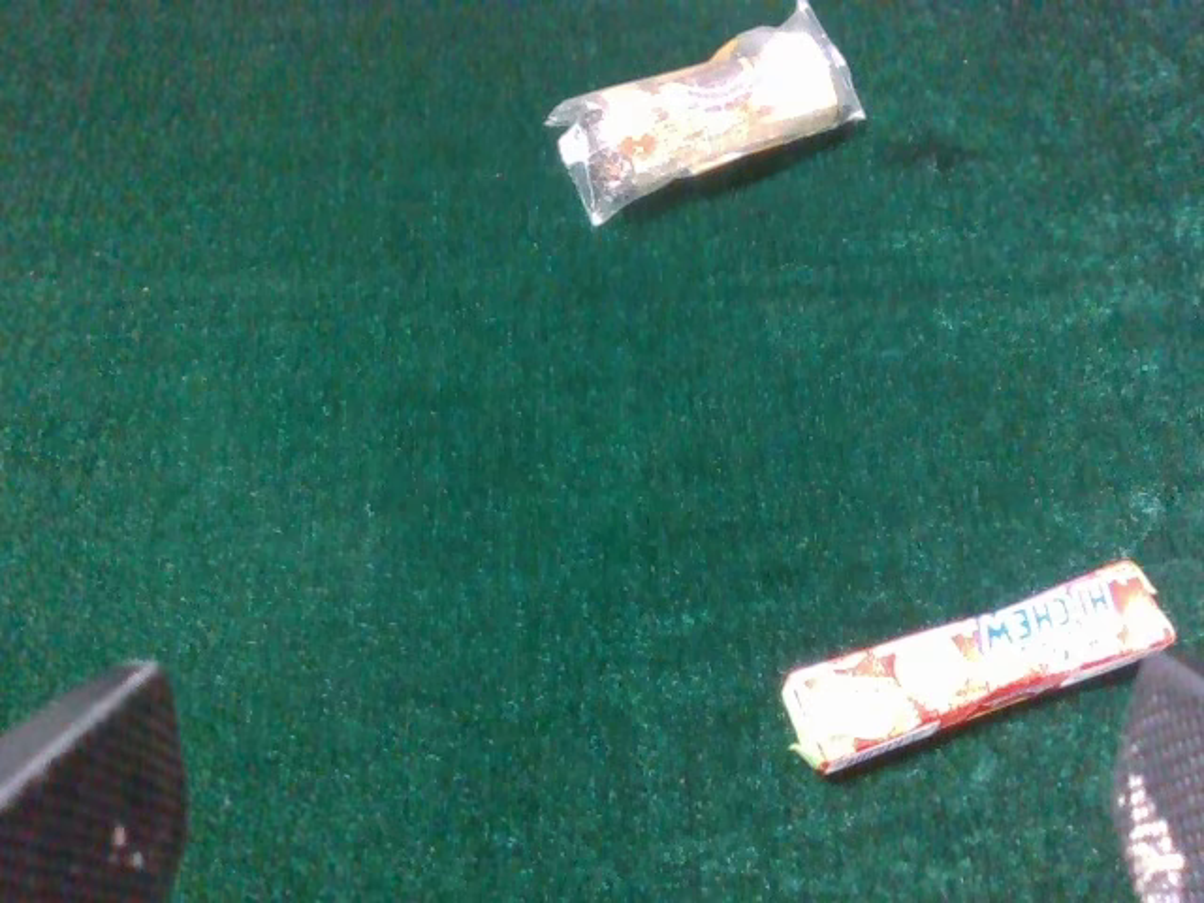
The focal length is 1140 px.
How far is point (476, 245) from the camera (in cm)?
45.7
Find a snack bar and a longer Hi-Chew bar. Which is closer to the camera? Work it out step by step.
Snack bar: pixel (706, 108), depth: about 47.0 cm
Longer Hi-Chew bar: pixel (979, 663), depth: about 35.8 cm
Comparison: 35.8 < 47.0
Answer: longer Hi-Chew bar
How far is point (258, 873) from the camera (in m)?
0.333
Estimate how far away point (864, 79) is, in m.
0.513
